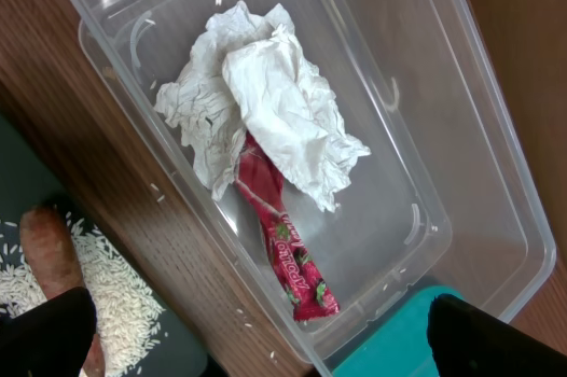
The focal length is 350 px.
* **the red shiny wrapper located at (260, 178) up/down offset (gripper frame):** Down 1.2 inches.
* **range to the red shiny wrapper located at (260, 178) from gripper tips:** 6.0 inches.
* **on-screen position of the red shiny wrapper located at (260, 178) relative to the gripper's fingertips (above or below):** Above.
